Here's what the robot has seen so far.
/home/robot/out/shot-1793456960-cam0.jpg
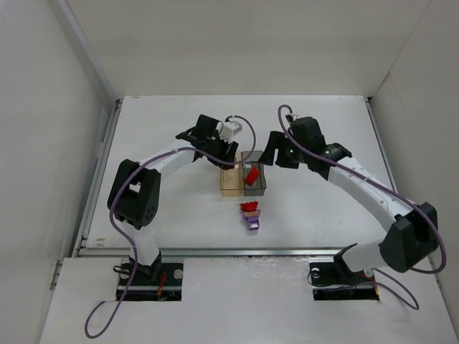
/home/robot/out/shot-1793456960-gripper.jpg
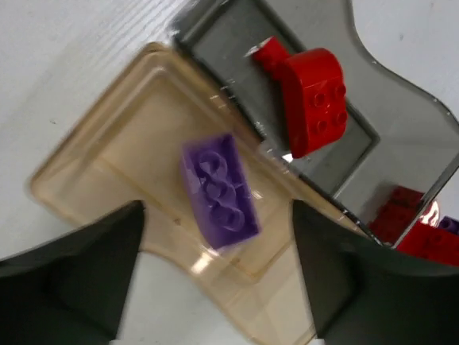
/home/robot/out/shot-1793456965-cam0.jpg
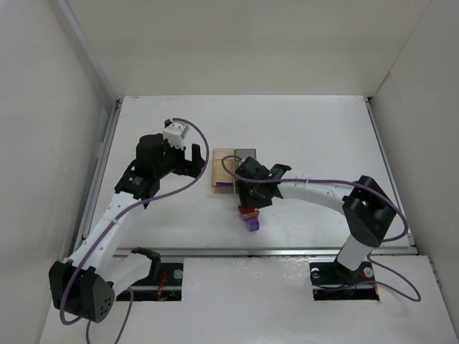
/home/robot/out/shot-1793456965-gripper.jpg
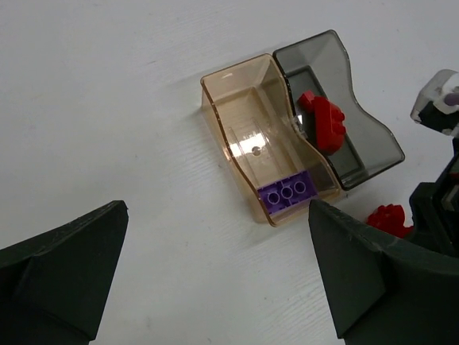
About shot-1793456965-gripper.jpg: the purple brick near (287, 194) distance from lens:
33.7 centimeters
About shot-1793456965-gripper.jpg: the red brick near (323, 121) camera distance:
34.9 centimeters
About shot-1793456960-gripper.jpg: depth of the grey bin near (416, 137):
23.8 centimeters
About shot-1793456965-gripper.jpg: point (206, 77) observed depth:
29.9 centimeters
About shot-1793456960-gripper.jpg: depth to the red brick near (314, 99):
17.5 centimeters
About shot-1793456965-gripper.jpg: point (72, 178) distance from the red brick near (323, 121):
28.1 centimeters
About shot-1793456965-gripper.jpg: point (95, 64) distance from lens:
35.3 centimeters
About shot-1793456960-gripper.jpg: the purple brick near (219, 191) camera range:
16.5 centimeters
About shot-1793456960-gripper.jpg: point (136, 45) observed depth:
17.7 centimeters
